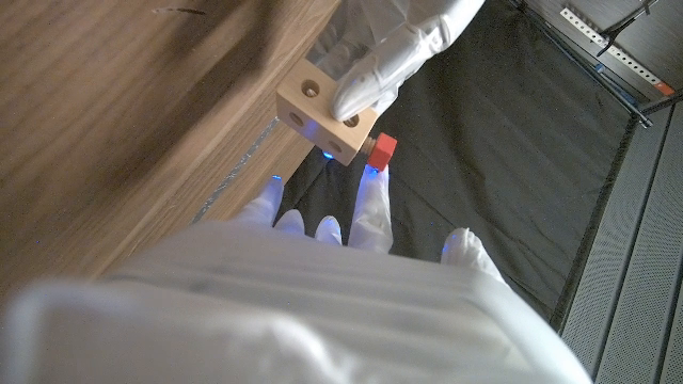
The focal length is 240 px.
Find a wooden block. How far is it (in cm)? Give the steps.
Location: (324, 110)
Opposite edges: (282, 81), (363, 140)
Span in pixels = sqrt((363 - 282)^2 + (140 - 81)^2) = 100 px
True span ≈ 5.2 cm
Depth = focal length * true span / span in pixels = 240 * 5.2 / 100 = 12.5 cm
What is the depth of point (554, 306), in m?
0.67
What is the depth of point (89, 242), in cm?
18.9
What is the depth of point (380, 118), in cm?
68.2
